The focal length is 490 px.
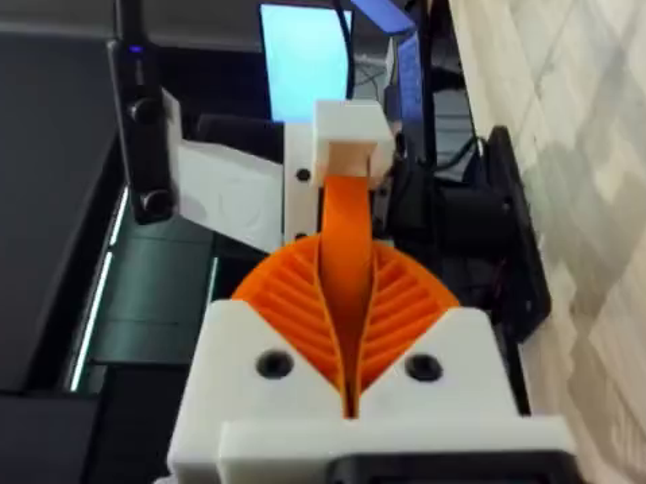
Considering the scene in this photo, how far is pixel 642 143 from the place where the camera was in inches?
10.54

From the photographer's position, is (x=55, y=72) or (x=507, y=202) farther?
(x=55, y=72)

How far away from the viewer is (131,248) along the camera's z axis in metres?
3.906

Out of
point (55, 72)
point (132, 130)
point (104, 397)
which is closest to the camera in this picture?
point (132, 130)

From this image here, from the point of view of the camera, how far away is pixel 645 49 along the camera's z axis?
26.9cm

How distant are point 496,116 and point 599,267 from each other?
0.250 metres

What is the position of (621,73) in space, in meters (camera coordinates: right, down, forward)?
(0.180, -0.102, 0.291)

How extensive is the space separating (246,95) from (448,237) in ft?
10.882

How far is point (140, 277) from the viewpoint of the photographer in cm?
381.2

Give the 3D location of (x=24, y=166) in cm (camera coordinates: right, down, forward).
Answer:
(-174.8, -44.5, 292.8)

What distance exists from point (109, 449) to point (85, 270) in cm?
141.8

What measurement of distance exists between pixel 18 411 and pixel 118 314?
1.547m

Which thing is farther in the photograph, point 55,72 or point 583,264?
point 55,72

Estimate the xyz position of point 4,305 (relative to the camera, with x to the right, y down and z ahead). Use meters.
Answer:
(-1.581, 0.315, 2.492)

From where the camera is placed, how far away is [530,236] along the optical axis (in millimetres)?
395

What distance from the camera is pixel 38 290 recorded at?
8.361 ft

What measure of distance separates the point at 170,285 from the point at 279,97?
2.218 meters

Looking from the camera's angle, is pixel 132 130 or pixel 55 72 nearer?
pixel 132 130

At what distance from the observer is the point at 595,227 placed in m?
0.312

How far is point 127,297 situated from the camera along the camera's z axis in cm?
372.5

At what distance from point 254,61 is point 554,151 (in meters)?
3.549

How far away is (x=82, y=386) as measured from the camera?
2.890 metres

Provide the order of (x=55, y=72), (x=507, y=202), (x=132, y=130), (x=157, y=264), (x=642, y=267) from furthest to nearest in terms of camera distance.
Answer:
(x=157, y=264) > (x=55, y=72) > (x=507, y=202) > (x=132, y=130) > (x=642, y=267)
